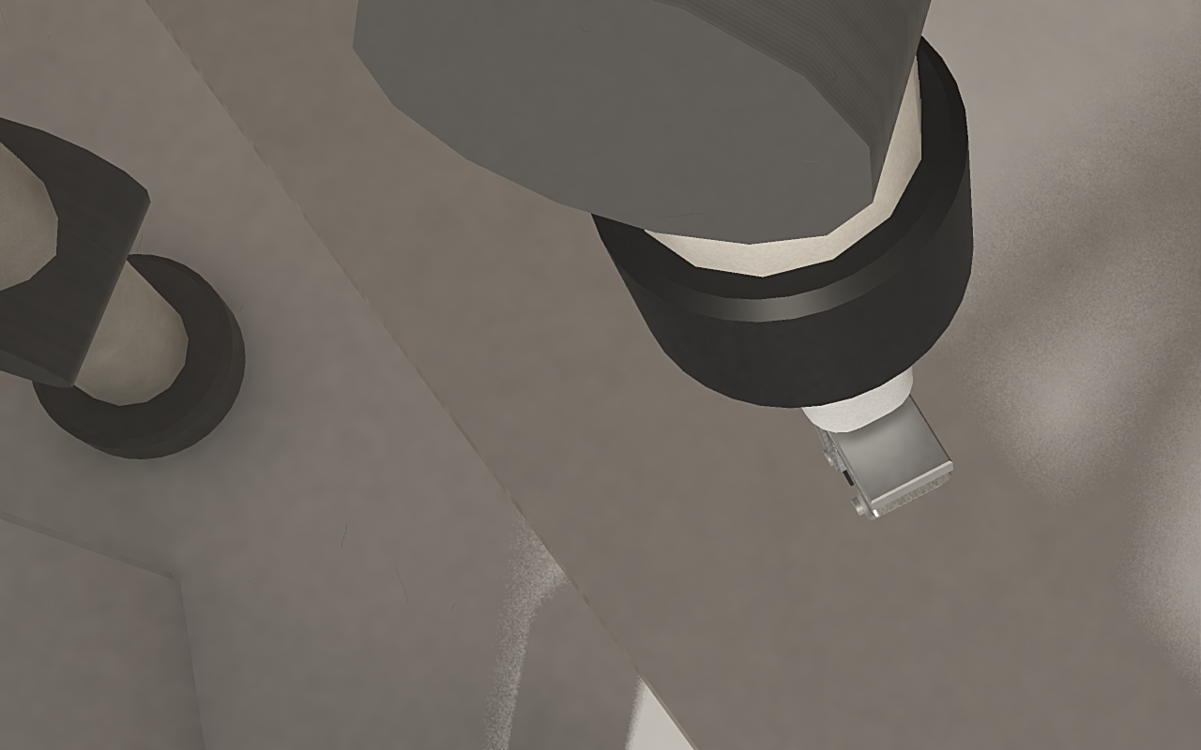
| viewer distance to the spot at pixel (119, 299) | 22.8 inches |
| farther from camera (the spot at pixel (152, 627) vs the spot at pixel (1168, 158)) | the spot at pixel (1168, 158) |
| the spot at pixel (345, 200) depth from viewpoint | 58.7 inches |
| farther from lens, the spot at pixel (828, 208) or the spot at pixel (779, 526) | the spot at pixel (779, 526) |
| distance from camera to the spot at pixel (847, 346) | 10.5 inches |
